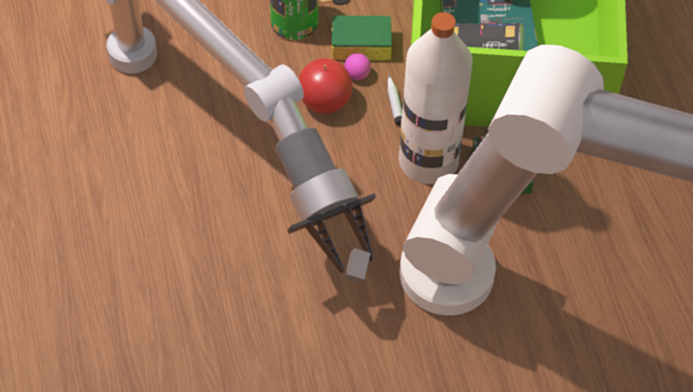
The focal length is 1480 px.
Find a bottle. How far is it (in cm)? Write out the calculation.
Position in the image: (435, 102)
Opposite edges: (404, 95), (467, 100)
Size in pixels = √((467 - 404)² + (100 - 95)²) = 63 px
Real size ≈ 8.5 cm
Distance = focal length × real size / size in pixels = 1480 × 8.5 / 63 = 199.7 cm
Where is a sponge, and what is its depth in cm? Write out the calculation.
Position in the image: (361, 37)
Opposite edges: (332, 37), (391, 37)
Size in pixels = 391 - 332 = 59 px
Real size ≈ 8.9 cm
Distance = focal length × real size / size in pixels = 1480 × 8.9 / 59 = 223.3 cm
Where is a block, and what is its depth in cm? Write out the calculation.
Position in the image: (357, 265)
Opposite edges: (353, 281), (361, 250)
Size in pixels = √((361 - 353)² + (281 - 250)²) = 32 px
Real size ≈ 4.3 cm
Distance = focal length × real size / size in pixels = 1480 × 4.3 / 32 = 198.9 cm
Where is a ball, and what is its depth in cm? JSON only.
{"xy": [358, 66], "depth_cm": 221.3}
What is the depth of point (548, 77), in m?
1.64
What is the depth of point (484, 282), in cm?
201.1
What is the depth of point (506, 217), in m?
2.11
